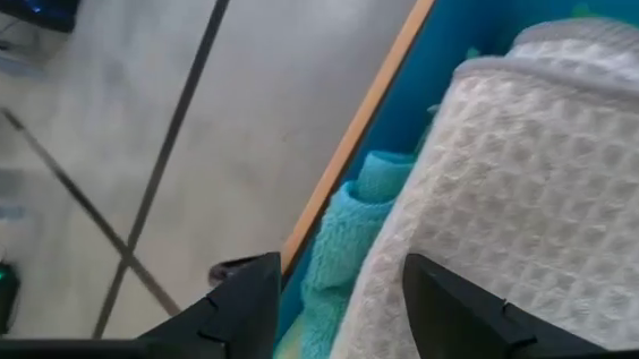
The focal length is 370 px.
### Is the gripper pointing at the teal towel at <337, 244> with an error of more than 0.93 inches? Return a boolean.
false

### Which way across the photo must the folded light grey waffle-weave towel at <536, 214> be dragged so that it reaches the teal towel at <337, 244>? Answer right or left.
left

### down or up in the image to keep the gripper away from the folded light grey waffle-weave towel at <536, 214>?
down

